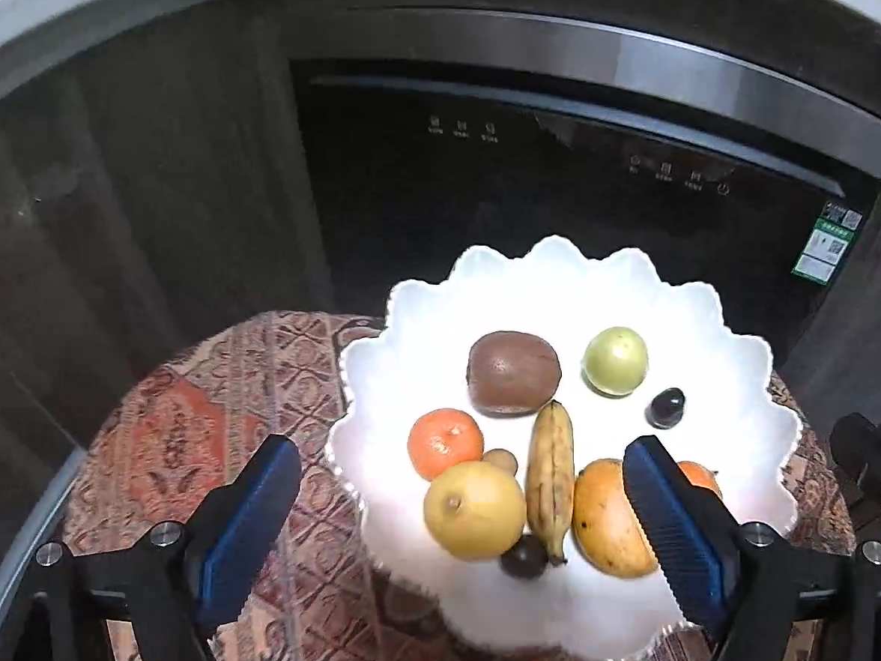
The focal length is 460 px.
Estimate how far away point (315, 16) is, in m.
0.370
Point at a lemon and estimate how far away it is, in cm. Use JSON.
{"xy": [475, 509], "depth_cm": 20.7}
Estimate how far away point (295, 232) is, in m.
0.595
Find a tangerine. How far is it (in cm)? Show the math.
Position in the image: (445, 442)
Opposite edges: (409, 455), (477, 426)
Apparent size = sqrt((477 - 409)^2 + (455 - 426)^2) = 74 px
Real size: about 4.4 cm
Depth = focal length * real size / apparent size = 460 * 4.4 / 74 = 27.4 cm
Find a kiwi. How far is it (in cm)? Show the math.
Position in the image: (514, 371)
Opposite edges: (466, 374), (560, 374)
Apparent size = 560 - 466 = 94 px
Real size: about 6.1 cm
Depth = focal length * real size / apparent size = 460 * 6.1 / 94 = 29.9 cm
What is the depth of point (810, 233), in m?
0.326
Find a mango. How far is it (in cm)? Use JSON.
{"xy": [606, 519], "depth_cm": 22.7}
